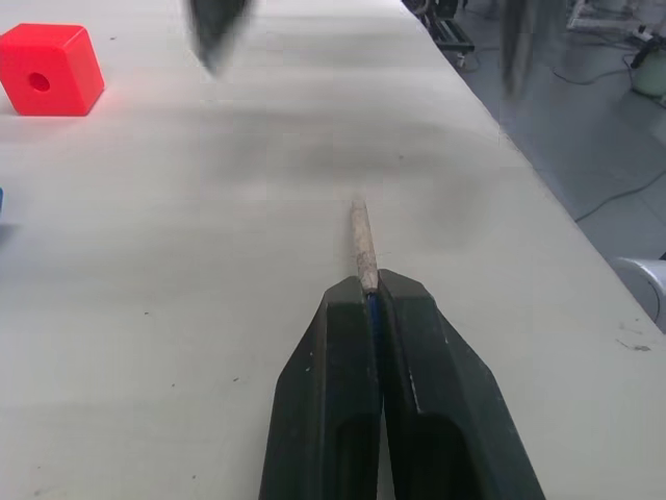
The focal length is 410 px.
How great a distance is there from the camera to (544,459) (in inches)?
3.35

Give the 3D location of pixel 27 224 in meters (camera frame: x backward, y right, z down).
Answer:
(-0.128, -0.097, -0.008)

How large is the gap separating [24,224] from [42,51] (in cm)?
7.7

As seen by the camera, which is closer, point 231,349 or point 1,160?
point 231,349

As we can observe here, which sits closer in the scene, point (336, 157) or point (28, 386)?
point (28, 386)

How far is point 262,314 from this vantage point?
10.7cm

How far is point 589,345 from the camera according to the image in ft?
0.349

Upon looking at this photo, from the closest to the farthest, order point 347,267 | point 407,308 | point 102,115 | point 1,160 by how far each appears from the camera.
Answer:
1. point 407,308
2. point 347,267
3. point 1,160
4. point 102,115

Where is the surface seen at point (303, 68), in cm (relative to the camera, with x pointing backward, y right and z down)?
(-23.1, -1.7, -10.2)

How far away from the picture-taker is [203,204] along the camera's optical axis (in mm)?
139

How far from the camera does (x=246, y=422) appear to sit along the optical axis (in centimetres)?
8.7

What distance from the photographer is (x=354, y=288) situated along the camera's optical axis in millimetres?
89

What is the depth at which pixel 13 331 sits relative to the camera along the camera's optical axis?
10.0 cm

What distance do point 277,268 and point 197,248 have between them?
2.6 cm

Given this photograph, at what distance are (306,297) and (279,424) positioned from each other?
5.3 cm

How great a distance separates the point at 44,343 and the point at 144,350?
0.025 m

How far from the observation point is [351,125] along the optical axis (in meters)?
0.185

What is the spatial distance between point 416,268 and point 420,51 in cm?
19.6

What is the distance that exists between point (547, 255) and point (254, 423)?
10.2 centimetres

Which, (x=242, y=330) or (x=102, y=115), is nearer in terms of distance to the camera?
(x=242, y=330)

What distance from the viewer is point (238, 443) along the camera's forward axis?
3.30 inches

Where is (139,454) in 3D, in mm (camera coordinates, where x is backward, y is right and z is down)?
(-81, -39, 41)

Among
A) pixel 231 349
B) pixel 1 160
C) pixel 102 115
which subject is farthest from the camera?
pixel 102 115
